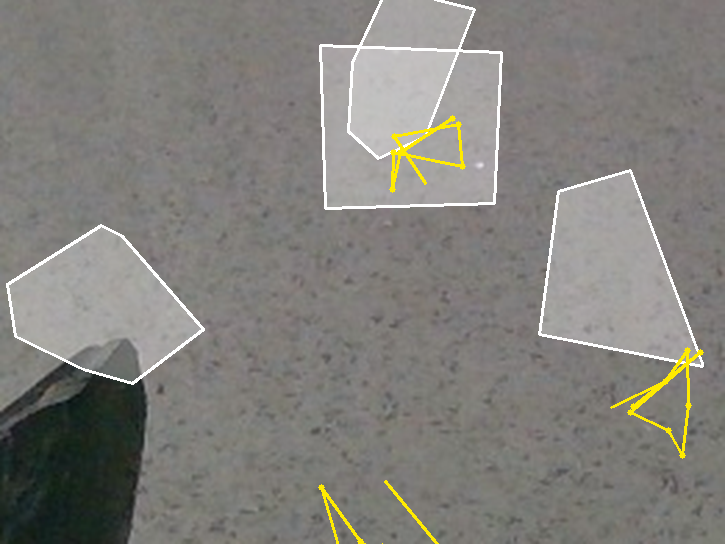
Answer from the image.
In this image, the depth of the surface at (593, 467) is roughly 288 mm.
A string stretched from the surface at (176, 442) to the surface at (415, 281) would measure 92 mm.
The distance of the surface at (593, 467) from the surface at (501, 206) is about 125 mm.
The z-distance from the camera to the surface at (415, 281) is 354 mm.
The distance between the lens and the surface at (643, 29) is 509 mm.
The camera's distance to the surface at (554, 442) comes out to 296 mm.
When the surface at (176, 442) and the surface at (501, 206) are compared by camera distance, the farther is the surface at (501, 206).
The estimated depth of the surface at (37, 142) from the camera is 434 mm.
